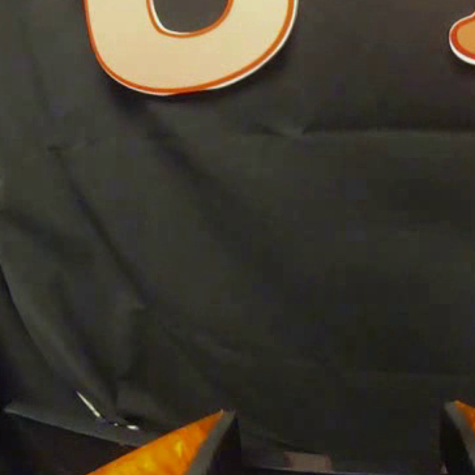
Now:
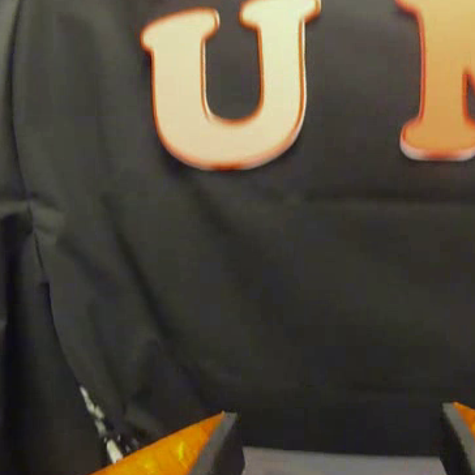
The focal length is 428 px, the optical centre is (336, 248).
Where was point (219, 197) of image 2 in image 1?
[189, 137]
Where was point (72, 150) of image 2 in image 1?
[3, 98]
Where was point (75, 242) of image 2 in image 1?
[22, 208]
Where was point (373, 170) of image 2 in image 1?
[407, 86]
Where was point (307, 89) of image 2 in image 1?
out of view
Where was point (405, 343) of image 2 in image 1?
[449, 320]
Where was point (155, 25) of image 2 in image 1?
out of view
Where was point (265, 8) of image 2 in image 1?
out of view
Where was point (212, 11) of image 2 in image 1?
out of view
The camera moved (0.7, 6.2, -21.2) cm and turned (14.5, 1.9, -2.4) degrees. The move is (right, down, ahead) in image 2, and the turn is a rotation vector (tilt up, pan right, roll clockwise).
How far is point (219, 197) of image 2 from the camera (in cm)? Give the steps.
In image 1: (189, 137)
Lens distortion: too large to triangulate
Estimated depth ~ 71.8 cm
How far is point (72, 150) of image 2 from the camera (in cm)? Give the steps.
In image 1: (3, 98)
Lens distortion: too large to triangulate
Estimated depth ~ 72.5 cm
